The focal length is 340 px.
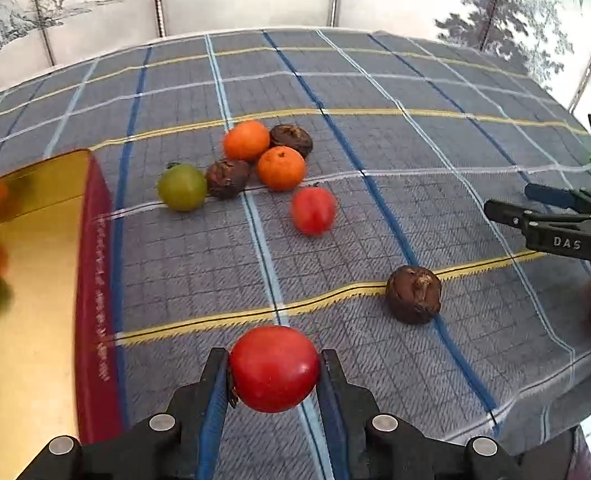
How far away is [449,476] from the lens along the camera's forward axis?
5.7cm

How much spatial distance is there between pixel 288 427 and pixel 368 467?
0.365ft

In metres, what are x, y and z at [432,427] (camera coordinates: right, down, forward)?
(0.080, 0.104, 0.160)

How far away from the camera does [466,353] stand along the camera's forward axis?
0.191m

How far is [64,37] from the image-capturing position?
0.773 meters

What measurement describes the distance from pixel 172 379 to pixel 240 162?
0.166 metres

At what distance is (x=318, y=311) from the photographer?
204 mm

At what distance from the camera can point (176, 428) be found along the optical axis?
67mm

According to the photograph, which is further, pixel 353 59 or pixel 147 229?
pixel 353 59

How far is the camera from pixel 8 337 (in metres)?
0.168

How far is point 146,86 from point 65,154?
0.220 m

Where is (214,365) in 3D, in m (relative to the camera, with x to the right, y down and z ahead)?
(-0.025, 0.038, 0.096)

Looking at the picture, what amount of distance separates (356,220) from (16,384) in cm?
27.1

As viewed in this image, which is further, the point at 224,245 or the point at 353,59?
the point at 353,59

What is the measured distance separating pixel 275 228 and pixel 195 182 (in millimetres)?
66

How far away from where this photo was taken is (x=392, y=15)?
0.828m

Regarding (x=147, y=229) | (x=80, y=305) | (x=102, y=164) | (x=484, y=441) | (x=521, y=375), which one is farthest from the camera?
(x=102, y=164)

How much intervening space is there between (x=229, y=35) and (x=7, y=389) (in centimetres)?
61.2

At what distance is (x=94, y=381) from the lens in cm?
13.2

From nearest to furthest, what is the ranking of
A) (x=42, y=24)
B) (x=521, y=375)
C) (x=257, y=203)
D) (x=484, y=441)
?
1. (x=484, y=441)
2. (x=521, y=375)
3. (x=257, y=203)
4. (x=42, y=24)

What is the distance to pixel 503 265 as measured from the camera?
240 millimetres

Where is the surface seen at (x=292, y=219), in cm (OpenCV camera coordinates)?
(-0.2, -1.5, 24.9)

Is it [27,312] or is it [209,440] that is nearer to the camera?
[209,440]
